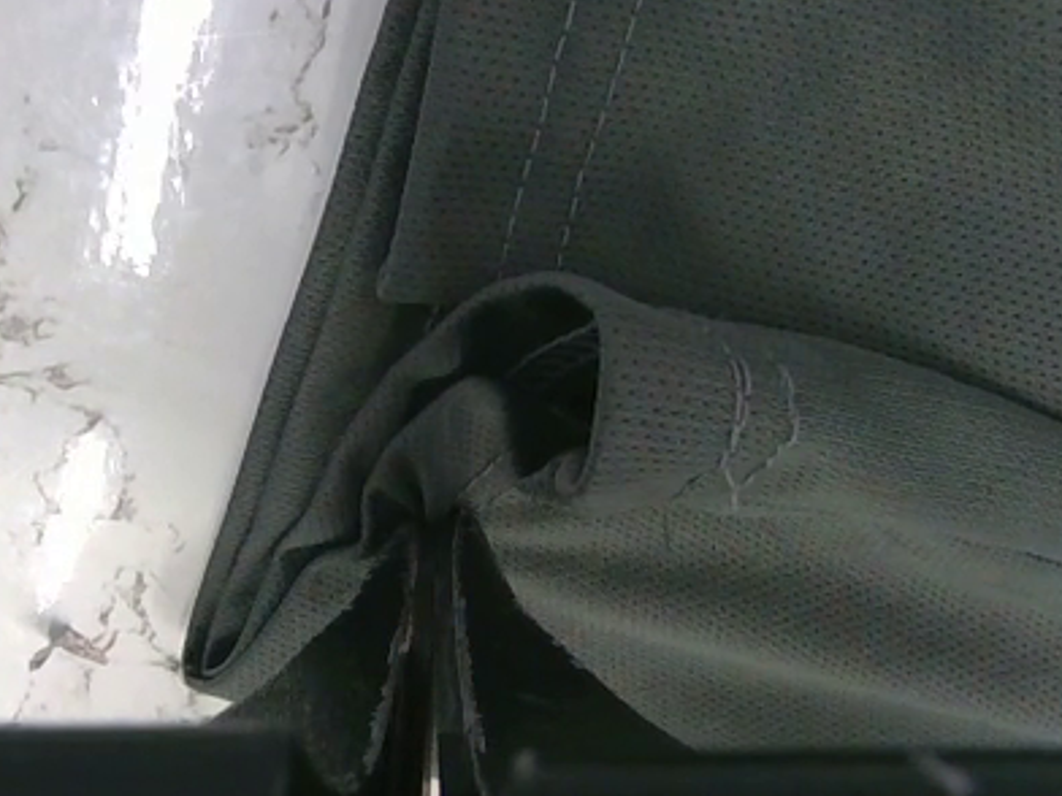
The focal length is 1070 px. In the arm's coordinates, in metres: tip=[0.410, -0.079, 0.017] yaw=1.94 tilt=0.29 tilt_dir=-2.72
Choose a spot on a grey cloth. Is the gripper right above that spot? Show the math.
Grey cloth: pixel (805, 253)
Spot straight below the gripper: (434, 531)
Error right in the picture ≈ 0.044 m
Error up in the picture ≈ 0.045 m
Picture right, in the arm's axes = (cos(yaw), sin(yaw)) = (cos(1.94), sin(1.94)) = (-0.361, 0.933)
Picture up, in the arm's axes = (-sin(yaw), cos(yaw)) = (-0.933, -0.361)
Move = error right · picture right + error up · picture up = 0.044 · (-0.361, 0.933) + 0.045 · (-0.933, -0.361) = (-0.058, 0.025) m
Goal = tip + move = (0.410, -0.079) + (-0.058, 0.025) = (0.352, -0.054) m
Length of the move = √((-0.058)² + 0.025²) = 0.063 m
Lined up (within 0.02 m)? 0.063 ≥ 0.02, so no
